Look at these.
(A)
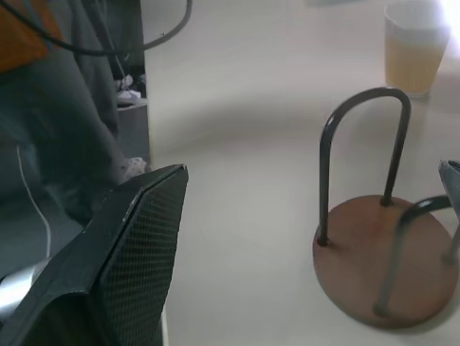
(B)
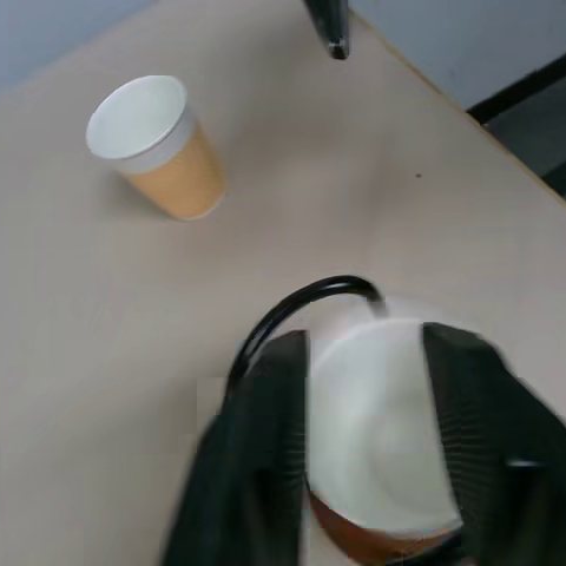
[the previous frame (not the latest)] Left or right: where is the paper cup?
Right.
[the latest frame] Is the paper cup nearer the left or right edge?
Left.
